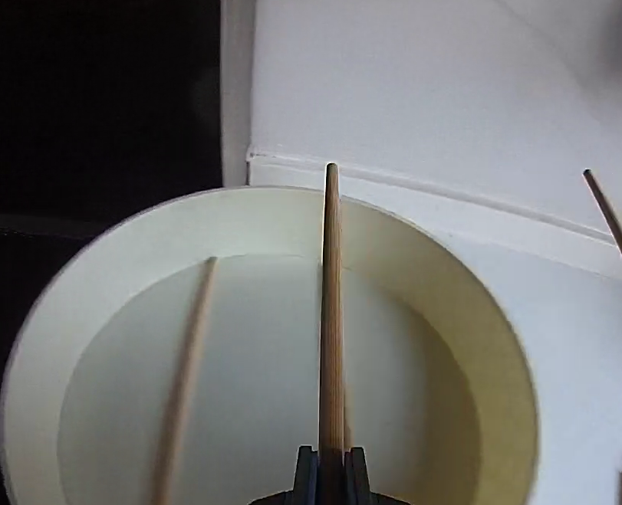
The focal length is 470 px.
Looking at this photo, is the surface at (281, 147) or the surface at (54, 22) farther from where the picture was taken? Return JSON.
=> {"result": "surface at (281, 147)"}
Tell which is farther away: the surface at (476, 132) or the white bowl near (498, 367). Return JSON.
=> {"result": "surface at (476, 132)"}
How far off is the surface at (10, 56) from whoever took this picture in cm? Return JSON.
=> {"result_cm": 27.6}
depth of the surface at (468, 387)
Answer in cm. Return JSON.
=> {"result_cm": 28.8}
how far away is the white bowl near (498, 367) from the surface at (54, 22)
Answer in cm. Return JSON.
=> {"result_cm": 36.6}
